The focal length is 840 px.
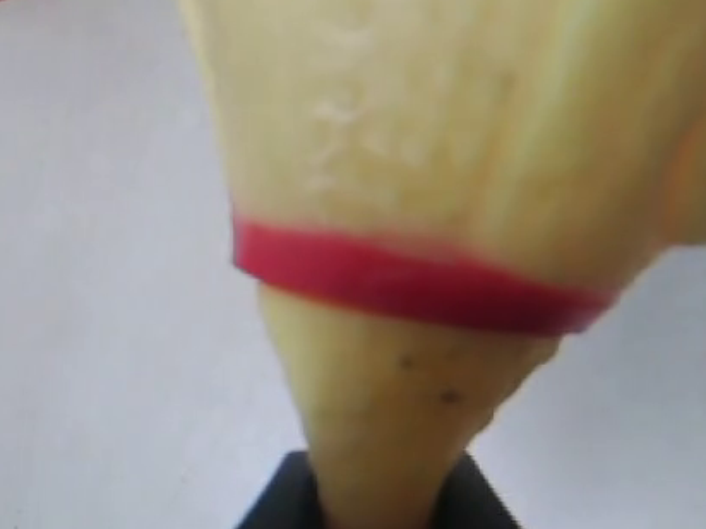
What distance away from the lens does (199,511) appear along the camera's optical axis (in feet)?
0.93

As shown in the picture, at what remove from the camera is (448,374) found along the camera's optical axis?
92 mm

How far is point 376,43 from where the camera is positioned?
3.21 inches

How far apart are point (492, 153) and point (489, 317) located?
0.02 m

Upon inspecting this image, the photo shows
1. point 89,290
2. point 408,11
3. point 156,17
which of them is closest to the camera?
point 408,11

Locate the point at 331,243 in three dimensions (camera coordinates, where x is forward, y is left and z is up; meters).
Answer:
(0.089, 0.002, 0.002)

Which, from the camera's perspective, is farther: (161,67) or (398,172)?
(161,67)

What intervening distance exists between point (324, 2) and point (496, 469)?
0.616 feet

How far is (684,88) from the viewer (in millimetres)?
83

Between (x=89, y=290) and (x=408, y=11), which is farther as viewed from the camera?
(x=89, y=290)

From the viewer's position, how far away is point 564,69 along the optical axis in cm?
7.9

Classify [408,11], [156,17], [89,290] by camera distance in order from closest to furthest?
1. [408,11]
2. [156,17]
3. [89,290]

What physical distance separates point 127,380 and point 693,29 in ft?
0.79

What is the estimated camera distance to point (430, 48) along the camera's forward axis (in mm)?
80

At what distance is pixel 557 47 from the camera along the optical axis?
0.256ft

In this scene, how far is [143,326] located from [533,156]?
0.22 metres

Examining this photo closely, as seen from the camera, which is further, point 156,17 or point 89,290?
point 89,290

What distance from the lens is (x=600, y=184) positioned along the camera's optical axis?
0.08 metres

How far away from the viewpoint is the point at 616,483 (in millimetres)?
231

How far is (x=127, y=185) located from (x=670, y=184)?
214 millimetres

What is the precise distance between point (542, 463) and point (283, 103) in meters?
0.18

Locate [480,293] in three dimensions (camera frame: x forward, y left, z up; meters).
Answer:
(0.087, -0.013, -0.003)

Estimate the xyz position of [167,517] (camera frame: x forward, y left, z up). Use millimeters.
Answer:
(288, 63, -86)
